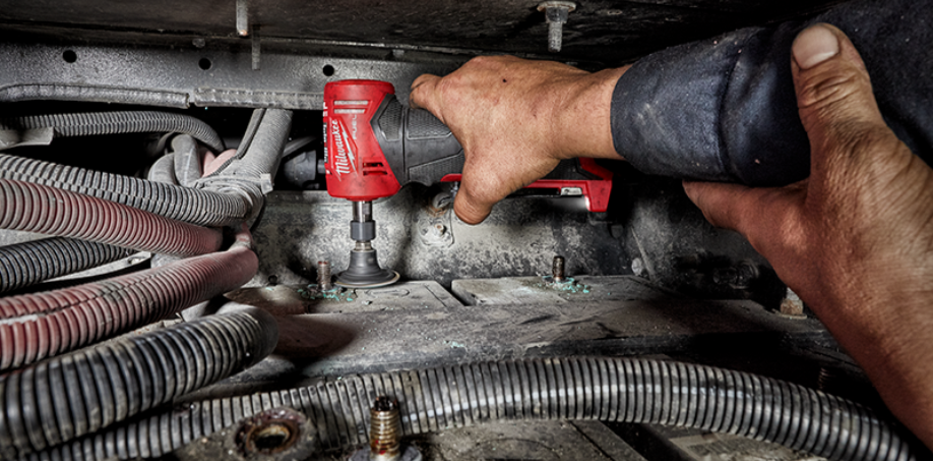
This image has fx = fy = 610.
1. Estimate the camera's range to the red power tool at (401, 160). Give it in millimetres. Tell me briefly.
The camera is 507 millimeters from the red power tool at (401, 160).
